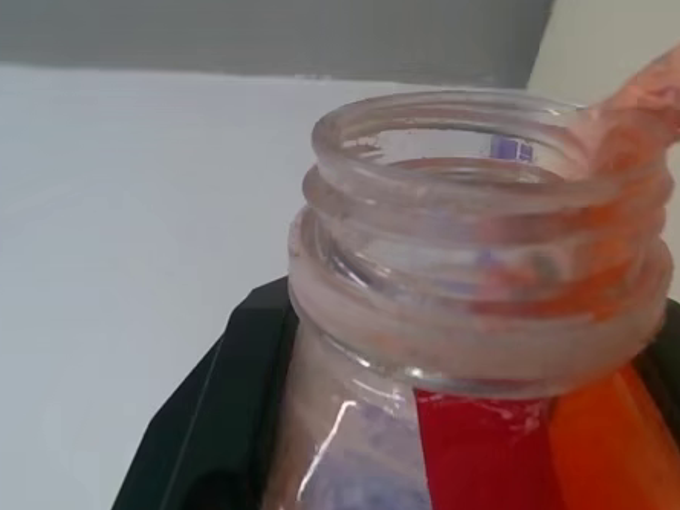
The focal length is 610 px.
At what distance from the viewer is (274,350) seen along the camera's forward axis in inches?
2.74

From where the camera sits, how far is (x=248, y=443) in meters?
0.06

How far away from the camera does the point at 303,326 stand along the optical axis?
7.1 centimetres

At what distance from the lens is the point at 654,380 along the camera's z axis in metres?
0.07

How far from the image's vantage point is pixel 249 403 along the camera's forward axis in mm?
65

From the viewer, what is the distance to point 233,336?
7.2 centimetres

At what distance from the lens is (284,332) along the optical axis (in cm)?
7.2

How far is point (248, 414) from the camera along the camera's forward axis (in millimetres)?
65
